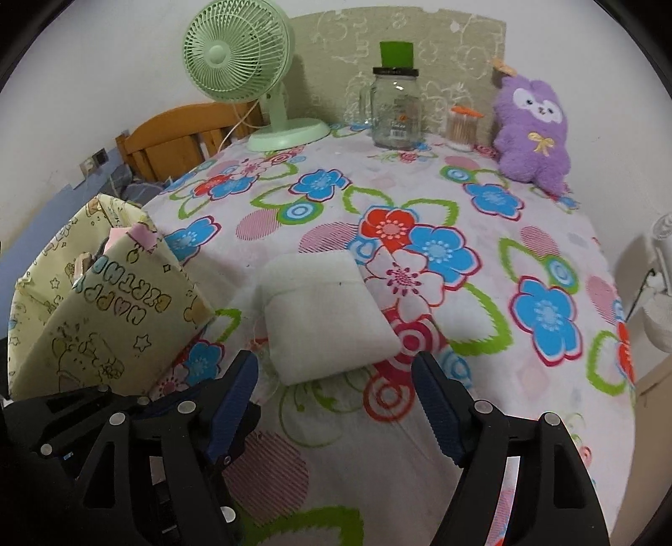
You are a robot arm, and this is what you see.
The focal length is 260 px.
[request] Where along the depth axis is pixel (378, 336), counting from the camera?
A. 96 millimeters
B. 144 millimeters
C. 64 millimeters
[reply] B.
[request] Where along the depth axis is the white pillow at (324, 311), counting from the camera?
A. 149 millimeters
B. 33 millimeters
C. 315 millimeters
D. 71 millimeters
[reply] A.
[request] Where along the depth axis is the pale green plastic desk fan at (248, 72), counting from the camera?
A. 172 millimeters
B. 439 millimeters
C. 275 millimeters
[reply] C.
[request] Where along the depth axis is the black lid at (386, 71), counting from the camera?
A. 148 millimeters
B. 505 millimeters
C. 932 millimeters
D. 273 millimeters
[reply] D.
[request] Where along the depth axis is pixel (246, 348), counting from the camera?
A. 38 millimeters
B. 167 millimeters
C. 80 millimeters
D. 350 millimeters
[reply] B.
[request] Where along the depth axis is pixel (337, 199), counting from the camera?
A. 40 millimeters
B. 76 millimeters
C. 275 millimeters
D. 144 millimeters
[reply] C.
